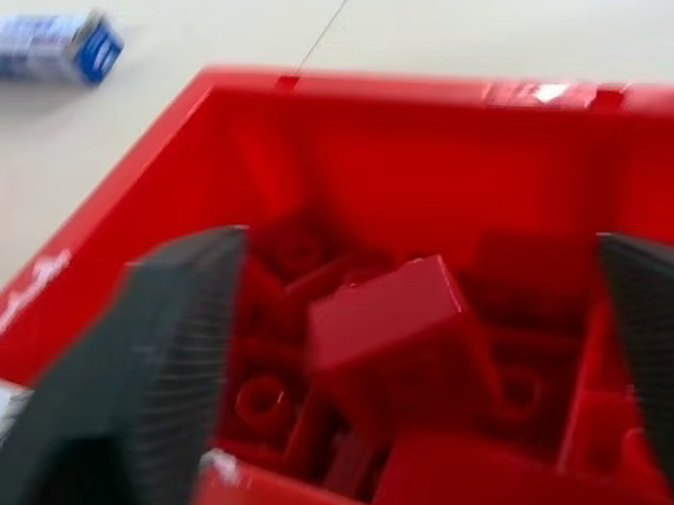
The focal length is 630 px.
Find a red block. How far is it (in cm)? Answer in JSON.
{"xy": [387, 314], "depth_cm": 15.6}
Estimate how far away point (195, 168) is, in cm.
19.9
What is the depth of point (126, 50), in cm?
42.0
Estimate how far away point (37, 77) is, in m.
0.413
